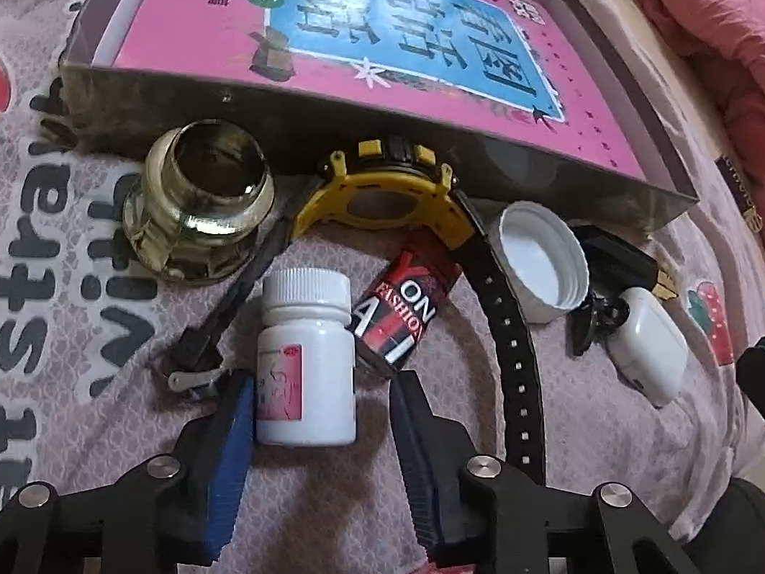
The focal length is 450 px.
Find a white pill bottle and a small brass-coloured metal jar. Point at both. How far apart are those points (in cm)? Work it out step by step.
White pill bottle: at (306, 398), depth: about 11.0 cm
Small brass-coloured metal jar: at (198, 207), depth: about 10.6 cm
Gap in the image plane: about 5.5 cm
Depth gap = 11.0 - 10.6 = 0.4 cm
Distance = sqrt(gap in the image plane^2 + depth gap^2) = sqrt(5.5^2 + 0.4^2) = 5.5 cm
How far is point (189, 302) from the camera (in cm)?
12.5
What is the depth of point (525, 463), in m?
0.121
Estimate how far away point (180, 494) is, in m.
0.071
